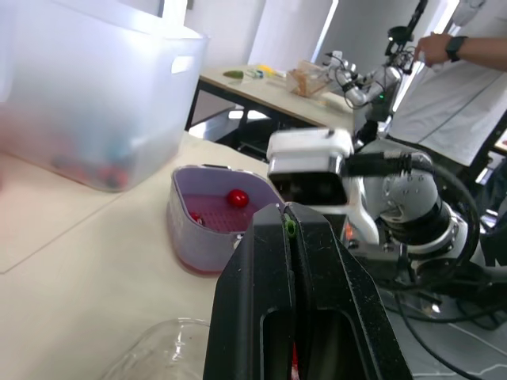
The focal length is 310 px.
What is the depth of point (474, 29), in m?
0.970
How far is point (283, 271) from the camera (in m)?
0.063
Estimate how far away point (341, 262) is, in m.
0.066
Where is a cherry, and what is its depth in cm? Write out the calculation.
Pixel: (235, 199)
Endpoints: (226, 198), (249, 198)
Apparent span = 249 - 226 = 23 px
True span ≈ 3.3 cm
Depth = focal length · true span / apparent span = 310 · 3.3 / 23 = 44.5 cm
